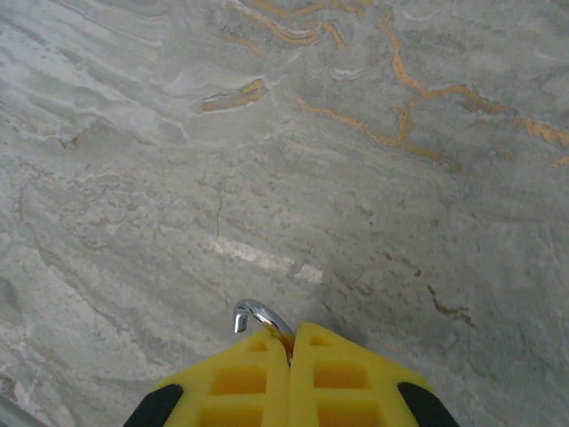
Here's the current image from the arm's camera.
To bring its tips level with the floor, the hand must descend two centimetres.
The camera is ten centimetres above the floor.
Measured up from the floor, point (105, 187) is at zero centimetres.
